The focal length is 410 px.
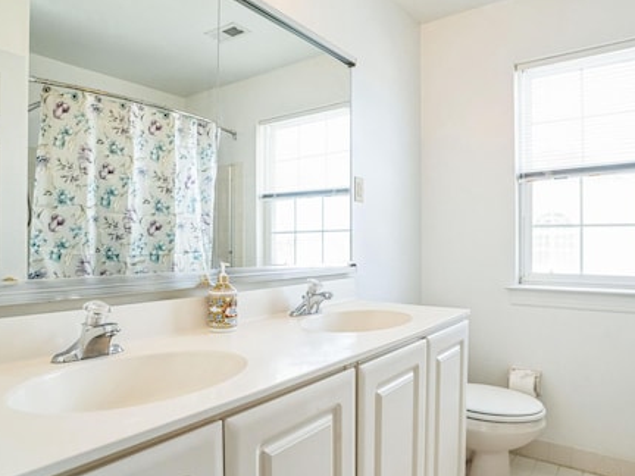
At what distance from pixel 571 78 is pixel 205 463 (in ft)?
7.48

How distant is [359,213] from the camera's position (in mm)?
1929

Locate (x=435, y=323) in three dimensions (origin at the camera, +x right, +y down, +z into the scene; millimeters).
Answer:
(396, 286, 1302)

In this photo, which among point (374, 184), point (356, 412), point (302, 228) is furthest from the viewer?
point (374, 184)

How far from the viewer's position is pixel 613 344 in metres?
1.76

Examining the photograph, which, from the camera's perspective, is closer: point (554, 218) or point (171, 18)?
point (171, 18)

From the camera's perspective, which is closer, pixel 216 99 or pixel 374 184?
pixel 216 99

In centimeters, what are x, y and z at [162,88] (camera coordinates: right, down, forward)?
(-44, -43, 126)

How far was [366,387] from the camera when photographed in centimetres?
100

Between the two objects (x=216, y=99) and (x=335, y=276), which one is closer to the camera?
(x=216, y=99)

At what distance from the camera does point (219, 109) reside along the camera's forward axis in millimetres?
1382

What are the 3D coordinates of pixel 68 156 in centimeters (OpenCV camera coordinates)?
(-58, -19, 105)

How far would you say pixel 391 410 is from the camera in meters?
1.08

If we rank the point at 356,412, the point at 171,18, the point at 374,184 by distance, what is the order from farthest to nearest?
the point at 374,184, the point at 171,18, the point at 356,412

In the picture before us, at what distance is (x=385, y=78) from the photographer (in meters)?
2.13

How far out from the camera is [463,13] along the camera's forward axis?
7.35 ft

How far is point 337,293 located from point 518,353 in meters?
1.05

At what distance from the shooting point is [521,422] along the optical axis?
62.3 inches

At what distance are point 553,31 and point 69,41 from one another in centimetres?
207

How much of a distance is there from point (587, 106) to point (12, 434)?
93.6 inches

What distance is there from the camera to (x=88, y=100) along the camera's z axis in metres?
1.11

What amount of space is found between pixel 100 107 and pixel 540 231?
1974 mm

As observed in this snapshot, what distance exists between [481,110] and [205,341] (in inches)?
73.8
